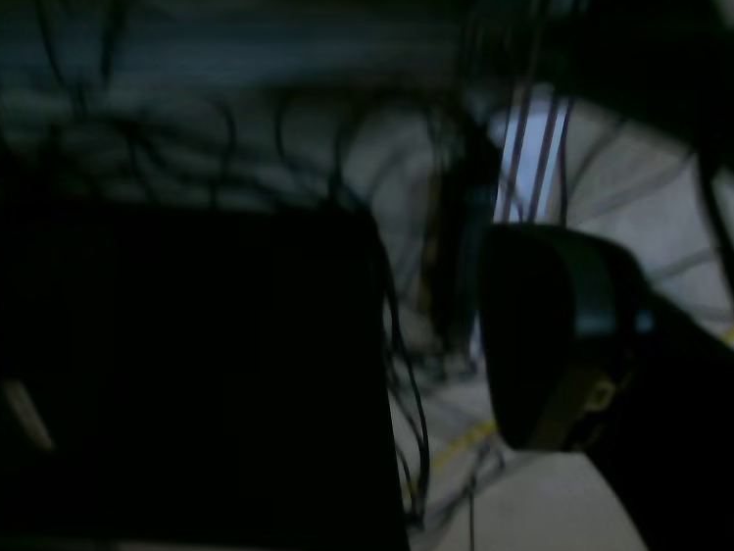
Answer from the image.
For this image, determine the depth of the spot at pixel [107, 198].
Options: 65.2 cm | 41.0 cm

65.2 cm

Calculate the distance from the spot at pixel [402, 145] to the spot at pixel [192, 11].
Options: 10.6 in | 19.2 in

10.6 in

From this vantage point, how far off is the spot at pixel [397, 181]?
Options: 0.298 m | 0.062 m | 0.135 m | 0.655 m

0.655 m

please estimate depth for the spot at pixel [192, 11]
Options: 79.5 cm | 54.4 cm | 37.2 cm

54.4 cm

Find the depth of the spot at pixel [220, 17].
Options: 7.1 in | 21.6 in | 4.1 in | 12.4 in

21.6 in

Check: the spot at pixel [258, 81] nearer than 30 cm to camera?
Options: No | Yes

No

